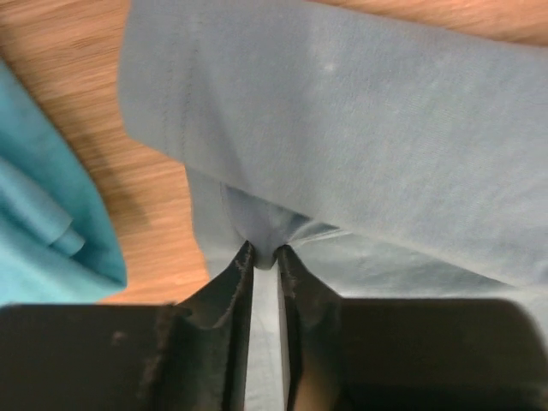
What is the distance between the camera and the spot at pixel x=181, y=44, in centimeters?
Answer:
11.6 centimeters.
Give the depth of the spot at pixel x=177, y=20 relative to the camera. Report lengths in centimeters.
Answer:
11.2 centimeters.
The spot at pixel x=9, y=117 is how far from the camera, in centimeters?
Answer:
12.3 centimeters.
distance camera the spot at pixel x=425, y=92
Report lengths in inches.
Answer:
4.6 inches.
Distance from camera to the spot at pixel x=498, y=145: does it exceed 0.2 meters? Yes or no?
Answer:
No.
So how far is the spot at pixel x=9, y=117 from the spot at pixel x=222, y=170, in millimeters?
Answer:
80 millimeters.
